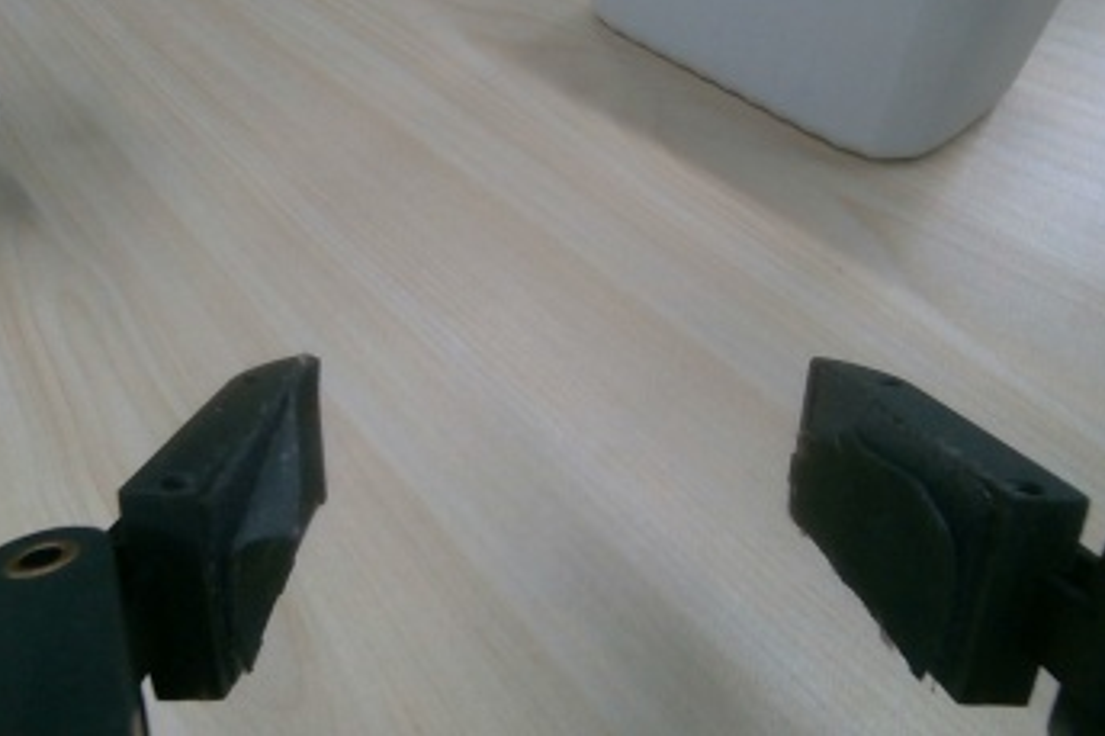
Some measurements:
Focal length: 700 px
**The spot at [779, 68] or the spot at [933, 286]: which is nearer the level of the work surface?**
the spot at [933, 286]

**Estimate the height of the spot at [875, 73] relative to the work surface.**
1.2 inches

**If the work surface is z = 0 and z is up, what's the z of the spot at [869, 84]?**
1.1 inches

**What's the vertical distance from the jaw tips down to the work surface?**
2.4 inches

